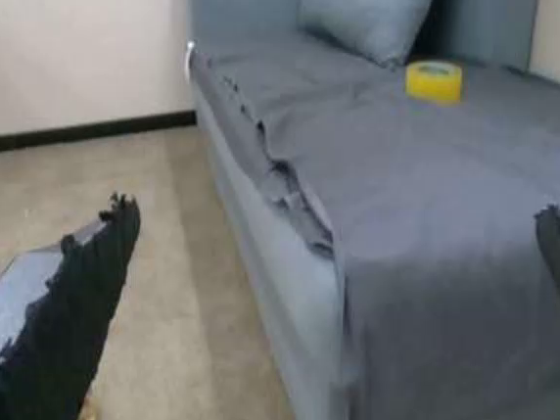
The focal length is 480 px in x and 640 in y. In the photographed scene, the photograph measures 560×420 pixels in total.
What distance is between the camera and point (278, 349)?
0.840 m

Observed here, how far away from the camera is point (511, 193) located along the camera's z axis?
0.644 m

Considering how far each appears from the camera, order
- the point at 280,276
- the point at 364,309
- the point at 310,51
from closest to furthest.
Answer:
the point at 364,309 → the point at 280,276 → the point at 310,51

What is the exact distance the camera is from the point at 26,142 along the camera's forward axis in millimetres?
1800

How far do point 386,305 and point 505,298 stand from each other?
0.530 ft

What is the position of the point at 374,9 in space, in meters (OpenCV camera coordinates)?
(0.247, -0.392, 1.235)

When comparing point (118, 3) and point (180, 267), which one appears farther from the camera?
point (118, 3)

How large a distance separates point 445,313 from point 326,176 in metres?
0.227

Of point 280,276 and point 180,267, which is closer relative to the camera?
point 280,276

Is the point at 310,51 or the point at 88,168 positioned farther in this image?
the point at 88,168

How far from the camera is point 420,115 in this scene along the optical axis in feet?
2.989

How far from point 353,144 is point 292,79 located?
0.368m

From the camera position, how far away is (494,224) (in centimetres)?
57.8

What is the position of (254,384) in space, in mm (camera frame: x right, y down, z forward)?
(-47, 239, 869)

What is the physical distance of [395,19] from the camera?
1202mm

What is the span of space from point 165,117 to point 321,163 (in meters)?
1.334

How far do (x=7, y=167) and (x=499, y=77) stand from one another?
1559mm

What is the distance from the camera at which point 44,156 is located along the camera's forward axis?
1741 mm

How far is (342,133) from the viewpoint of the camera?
83.0 cm

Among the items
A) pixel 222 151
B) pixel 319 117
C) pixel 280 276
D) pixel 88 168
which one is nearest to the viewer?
pixel 280 276

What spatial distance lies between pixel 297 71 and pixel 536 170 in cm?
61.3

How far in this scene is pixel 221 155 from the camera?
1087 millimetres

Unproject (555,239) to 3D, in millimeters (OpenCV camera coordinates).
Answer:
(64, 5, 107)
